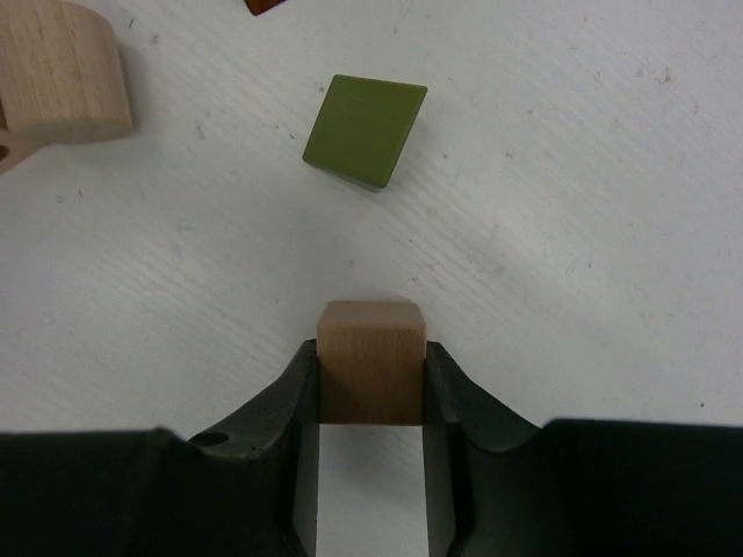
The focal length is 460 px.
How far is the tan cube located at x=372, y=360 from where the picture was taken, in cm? Depth: 12.8 centimeters.
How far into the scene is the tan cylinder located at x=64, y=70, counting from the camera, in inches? Close to 4.6 inches.
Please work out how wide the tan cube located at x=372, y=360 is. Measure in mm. roughly 29 millimeters
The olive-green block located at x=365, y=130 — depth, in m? Close to 0.129 meters.
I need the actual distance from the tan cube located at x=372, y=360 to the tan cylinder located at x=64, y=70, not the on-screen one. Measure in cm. About 11.1 centimeters, straight-line.
